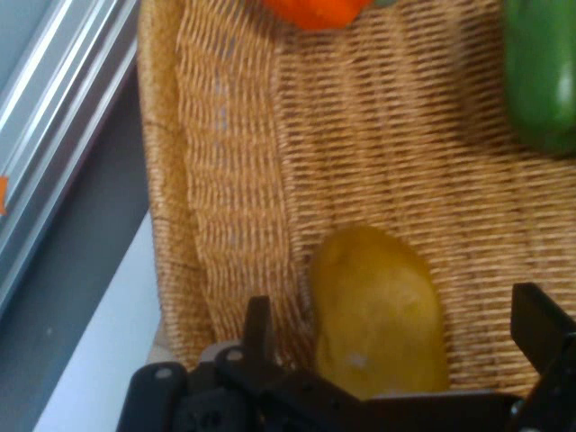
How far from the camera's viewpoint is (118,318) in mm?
306

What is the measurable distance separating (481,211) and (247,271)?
11.7cm

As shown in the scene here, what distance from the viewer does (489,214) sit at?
0.858 feet

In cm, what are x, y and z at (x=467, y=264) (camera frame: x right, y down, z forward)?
(8.5, 2.3, 25.9)

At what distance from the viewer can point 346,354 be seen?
221mm

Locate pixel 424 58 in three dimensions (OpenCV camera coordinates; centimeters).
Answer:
(7.1, -8.2, 28.5)

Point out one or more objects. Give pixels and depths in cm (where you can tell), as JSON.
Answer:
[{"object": "pepper", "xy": [540, 73], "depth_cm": 22.2}, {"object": "tomato", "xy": [310, 12]}, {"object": "mango", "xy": [377, 310], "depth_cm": 22.2}]

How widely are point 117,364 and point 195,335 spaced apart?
82 mm

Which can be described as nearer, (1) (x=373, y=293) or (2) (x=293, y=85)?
(1) (x=373, y=293)

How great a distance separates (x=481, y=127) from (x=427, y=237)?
0.199ft

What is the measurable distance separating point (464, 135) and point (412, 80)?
0.133 ft

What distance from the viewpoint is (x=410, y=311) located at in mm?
222

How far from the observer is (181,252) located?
0.815 ft

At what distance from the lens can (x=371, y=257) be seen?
23.3cm

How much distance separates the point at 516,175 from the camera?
0.262 meters

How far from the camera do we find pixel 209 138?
280 millimetres
